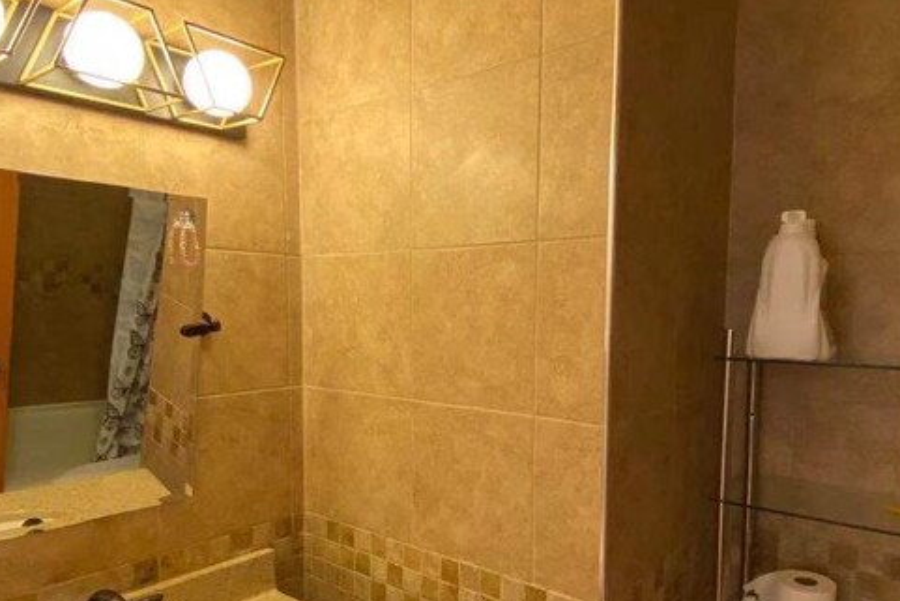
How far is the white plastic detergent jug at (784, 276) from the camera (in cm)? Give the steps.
Opposite edges: (790, 209), (790, 361)
Real size ~ 27.3 cm
Size in the image = 361 - 209 = 152 px
Focal length ~ 660 px
Distance = focal length * real size / size in the image = 660 * 27.3 / 152 = 118.5 cm
